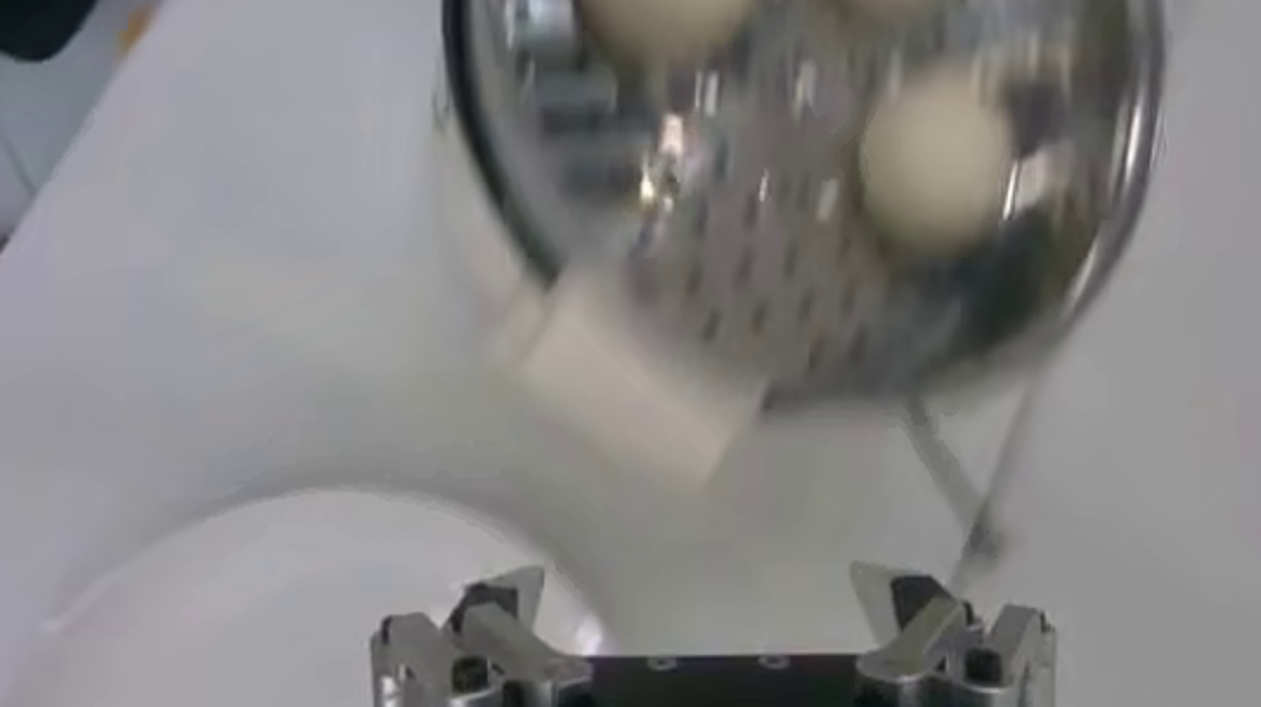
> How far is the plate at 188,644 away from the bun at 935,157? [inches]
About 16.4 inches, straight-line.
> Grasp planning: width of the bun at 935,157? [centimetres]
Somewhere near 7.0 centimetres.
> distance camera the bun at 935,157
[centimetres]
Its depth is about 33.2 centimetres.
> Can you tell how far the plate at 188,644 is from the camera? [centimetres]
Around 38.1 centimetres.
